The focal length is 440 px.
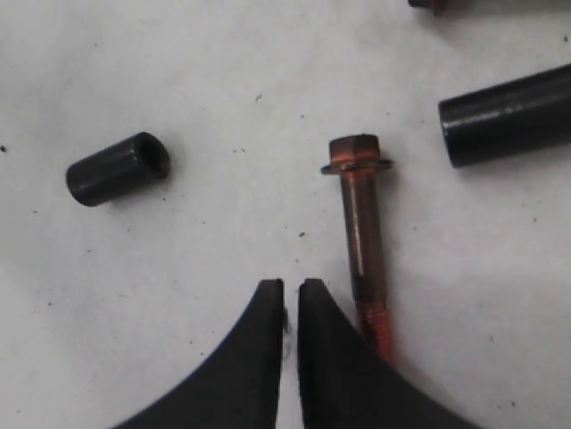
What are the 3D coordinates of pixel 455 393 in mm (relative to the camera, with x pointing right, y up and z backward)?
(47, -55, -122)

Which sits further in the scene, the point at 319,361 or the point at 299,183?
the point at 299,183

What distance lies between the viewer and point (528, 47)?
115 mm

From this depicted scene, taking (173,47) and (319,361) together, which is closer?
(319,361)

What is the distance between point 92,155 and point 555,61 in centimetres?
14.8

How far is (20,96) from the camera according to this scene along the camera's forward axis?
0.199m

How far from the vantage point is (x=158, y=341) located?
0.164 metres

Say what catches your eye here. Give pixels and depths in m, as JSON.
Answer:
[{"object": "copper-coloured bolt", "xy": [361, 232], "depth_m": 0.123}, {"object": "short black sleeve", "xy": [119, 169], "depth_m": 0.152}]

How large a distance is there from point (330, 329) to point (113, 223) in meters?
0.117

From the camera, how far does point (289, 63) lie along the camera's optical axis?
14.4 centimetres

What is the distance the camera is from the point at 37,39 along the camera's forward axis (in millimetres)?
196

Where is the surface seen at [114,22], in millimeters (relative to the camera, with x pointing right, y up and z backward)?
(-68, 69, -177)

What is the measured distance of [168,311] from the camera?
162 millimetres

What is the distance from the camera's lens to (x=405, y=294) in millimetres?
127

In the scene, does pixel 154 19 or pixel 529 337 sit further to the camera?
pixel 154 19

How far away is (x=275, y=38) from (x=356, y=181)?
59 millimetres

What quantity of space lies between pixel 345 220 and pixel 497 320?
1.88 inches

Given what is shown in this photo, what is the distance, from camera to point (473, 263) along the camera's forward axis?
12.0 centimetres
